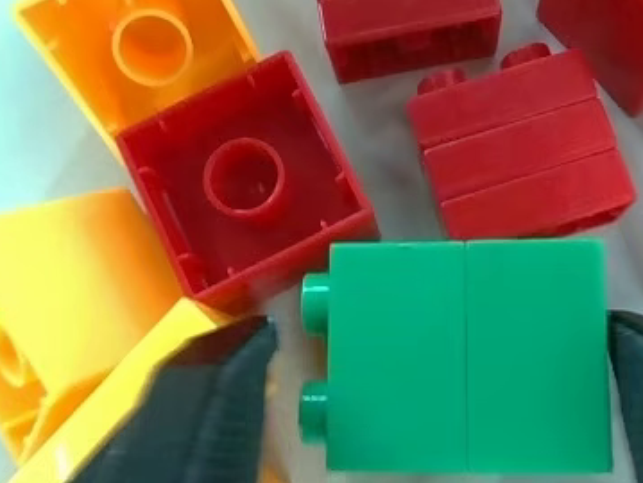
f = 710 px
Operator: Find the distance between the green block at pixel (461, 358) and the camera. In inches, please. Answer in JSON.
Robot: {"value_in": 3.7}
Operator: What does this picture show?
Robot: It shows a close-up of colourful plastic toy building bricks on a pale surface, with a gripper's dark fingers reaching in among them.
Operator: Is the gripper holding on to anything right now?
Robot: Its dark fingers are on either side of a green block, but it isn't clear whether they have closed on it.
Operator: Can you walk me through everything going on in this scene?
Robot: Plastic toy building bricks in red, green and yellow-orange lie scattered on a pale surface. A green piece made of two joined bricks is in front, with red bricks behind it and yellow-orange ones to the left. Dark, blurry gripper fingers show at the lower left and right edge.
